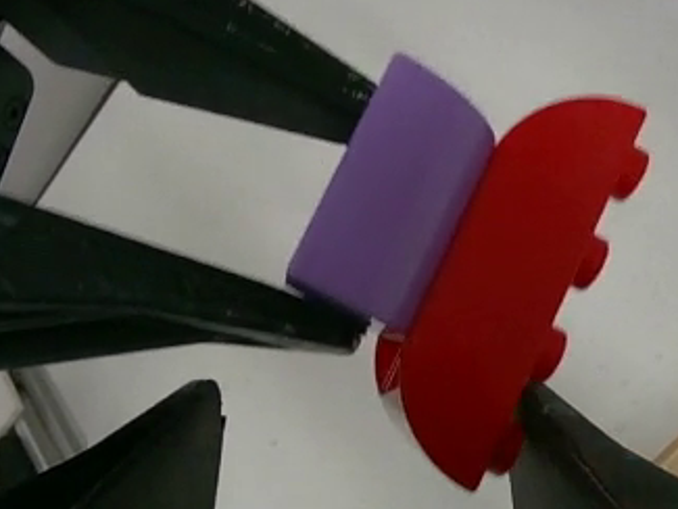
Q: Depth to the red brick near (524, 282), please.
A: 4.6 inches, roughly.
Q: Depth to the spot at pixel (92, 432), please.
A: 22.7 inches, roughly.
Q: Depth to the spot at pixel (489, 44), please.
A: 18.3 inches, roughly.
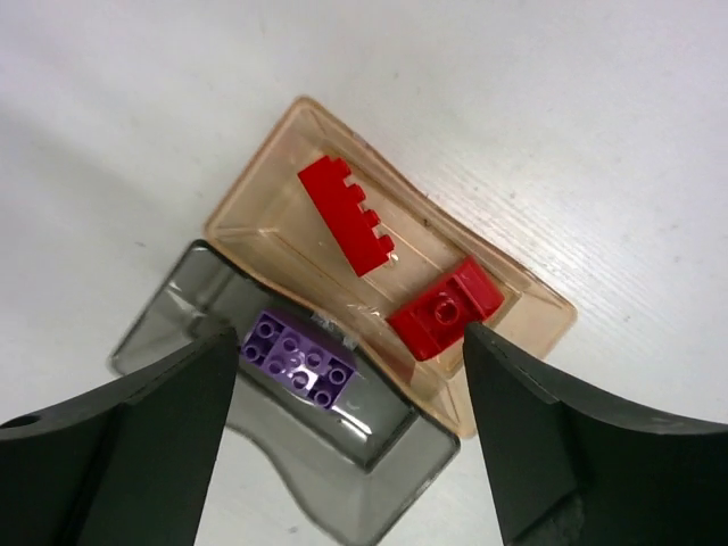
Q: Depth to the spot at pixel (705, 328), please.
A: 10.2 inches, roughly.
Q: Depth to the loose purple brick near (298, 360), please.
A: 9.9 inches, roughly.
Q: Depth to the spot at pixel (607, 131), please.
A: 9.8 inches, roughly.
